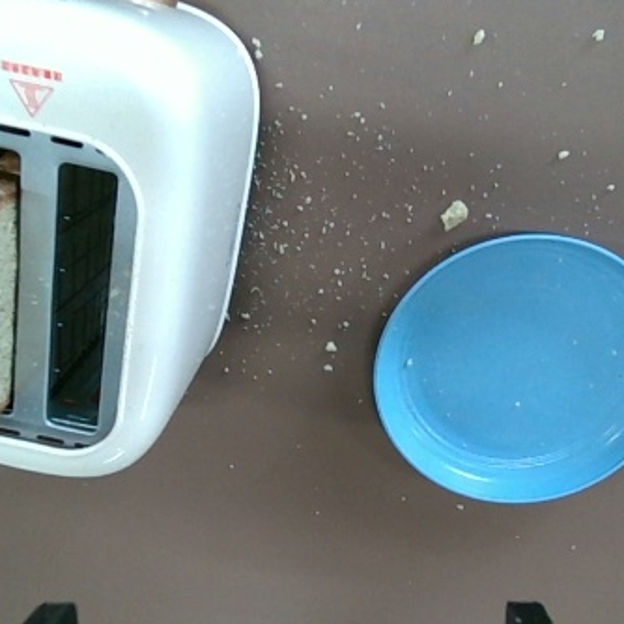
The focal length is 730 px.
Using clock directions with 12 straight ahead, is the toaster near x=120, y=92 nearer 3 o'clock or 9 o'clock for someone in front of the camera facing it?

3 o'clock

Of two statements, 'the blue plate near x=527, y=359 is left of the centre' and 'the blue plate near x=527, y=359 is right of the centre', which is false, the second or the first?

The first

Would the NumPy slice img[:, :img.shape[1] // 2] include the blue plate near x=527, y=359?

No

